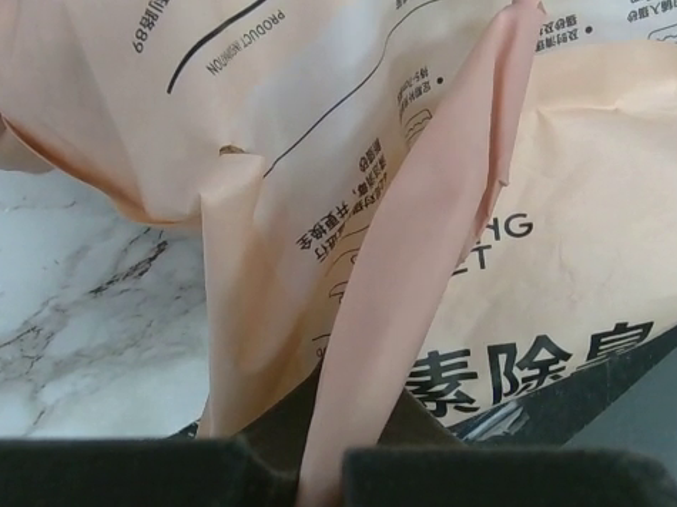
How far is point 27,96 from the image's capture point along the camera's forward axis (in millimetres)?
130

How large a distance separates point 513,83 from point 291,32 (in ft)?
0.174

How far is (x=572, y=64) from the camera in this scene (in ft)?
0.466

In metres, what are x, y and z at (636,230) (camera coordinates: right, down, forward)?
(0.078, -0.006, 0.140)

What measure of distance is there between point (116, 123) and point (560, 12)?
115 millimetres

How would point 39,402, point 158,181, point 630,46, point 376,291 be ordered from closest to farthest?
point 376,291, point 158,181, point 630,46, point 39,402

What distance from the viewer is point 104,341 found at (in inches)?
8.00

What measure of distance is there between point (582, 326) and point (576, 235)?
0.082 feet

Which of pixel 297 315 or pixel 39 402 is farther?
pixel 39 402

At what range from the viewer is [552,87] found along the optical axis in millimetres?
141

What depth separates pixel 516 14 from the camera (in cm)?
10.0

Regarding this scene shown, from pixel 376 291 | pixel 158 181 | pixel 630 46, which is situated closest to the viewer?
pixel 376 291

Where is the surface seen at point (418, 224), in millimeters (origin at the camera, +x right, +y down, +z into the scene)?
(13, -5, 88)

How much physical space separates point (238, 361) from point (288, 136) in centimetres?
5.1

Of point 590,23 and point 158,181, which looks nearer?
point 158,181

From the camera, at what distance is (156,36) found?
0.118m

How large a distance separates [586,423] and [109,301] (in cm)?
30.2

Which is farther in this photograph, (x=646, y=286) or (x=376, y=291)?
(x=646, y=286)

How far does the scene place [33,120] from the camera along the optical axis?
13.5 cm

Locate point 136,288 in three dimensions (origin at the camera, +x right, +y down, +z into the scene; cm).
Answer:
(-7.2, 1.3, 20.4)

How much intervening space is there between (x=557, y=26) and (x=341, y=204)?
3.01 inches

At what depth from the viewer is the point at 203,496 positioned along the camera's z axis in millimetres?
33

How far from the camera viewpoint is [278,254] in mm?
129
